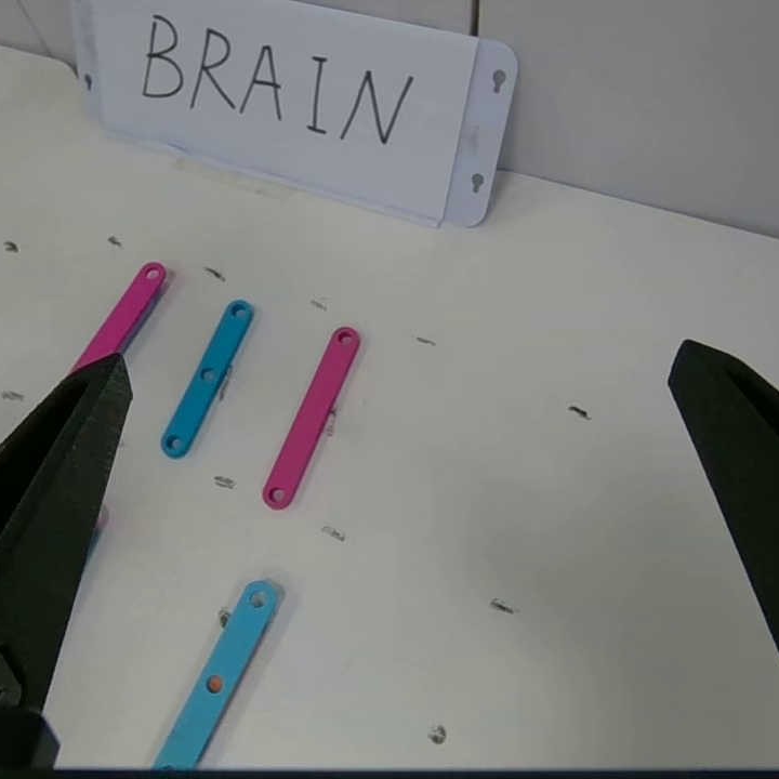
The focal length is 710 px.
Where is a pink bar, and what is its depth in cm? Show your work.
Position in the image: (328, 380)
Edges: (272, 508), (351, 328)
Size in the image = sqrt((351 - 272)^2 + (508 - 328)^2) = 197 px
Physical size: about 13.0 cm
Depth = focal length * physical size / size in the image = 710 * 13.0 / 197 = 46.9 cm
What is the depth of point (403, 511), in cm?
41.9
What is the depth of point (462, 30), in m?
0.43
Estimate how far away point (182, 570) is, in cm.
42.1
